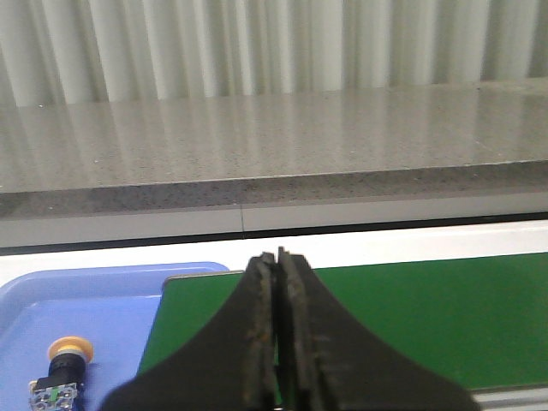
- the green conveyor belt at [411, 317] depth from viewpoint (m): 0.34
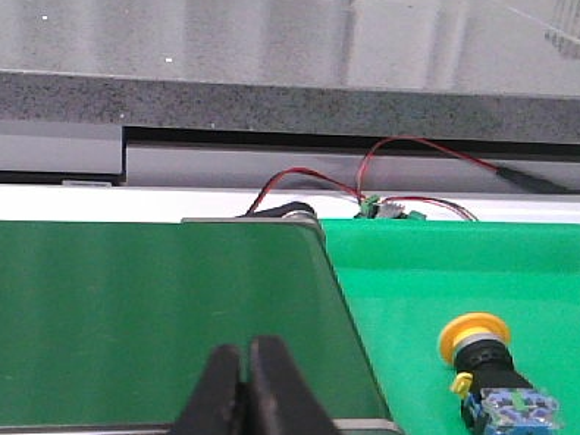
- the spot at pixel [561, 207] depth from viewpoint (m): 0.61
